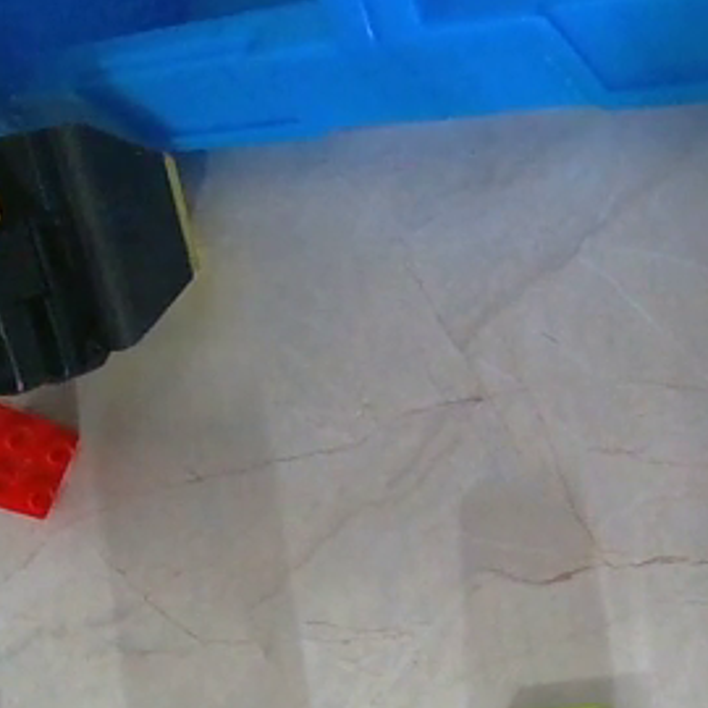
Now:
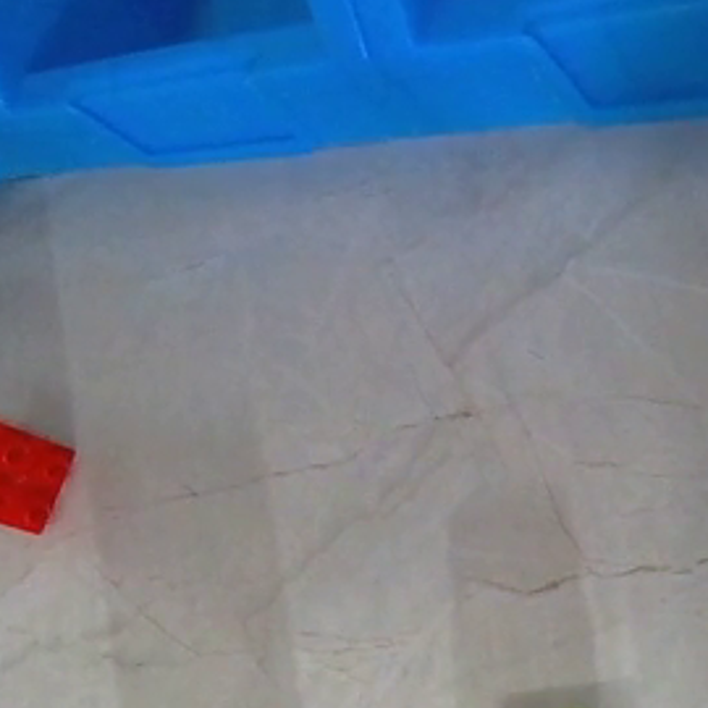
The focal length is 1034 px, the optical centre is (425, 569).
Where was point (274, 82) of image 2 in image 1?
[281, 57]
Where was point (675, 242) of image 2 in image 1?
[694, 223]
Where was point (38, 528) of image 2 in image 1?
[41, 513]
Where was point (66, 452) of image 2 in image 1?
[70, 436]
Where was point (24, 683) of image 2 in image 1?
[29, 670]
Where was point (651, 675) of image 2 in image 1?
[666, 669]
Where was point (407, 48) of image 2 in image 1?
[418, 21]
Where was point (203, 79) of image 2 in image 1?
[208, 54]
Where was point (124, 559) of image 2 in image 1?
[129, 546]
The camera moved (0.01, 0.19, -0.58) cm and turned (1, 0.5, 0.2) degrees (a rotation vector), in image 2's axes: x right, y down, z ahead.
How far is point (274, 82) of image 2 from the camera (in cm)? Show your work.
In image 1: (281, 57)
Lens distortion: small
With the camera's turn undone = (281, 57) rotated by (-1, -0.5, -0.2) degrees = (271, 79)
Shift in x = 271 − 274 = -3 px, too small to triangulate
Depth by eye ≈ 25.7 cm
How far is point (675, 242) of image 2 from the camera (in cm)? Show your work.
In image 1: (694, 223)
Lens distortion: small
With the camera's turn undone = (694, 223) rotated by (-1, -0.5, -0.2) degrees = (682, 243)
Shift in x = 682 − 675 = 7 px, too small to triangulate
Depth by eye ≈ 24.9 cm
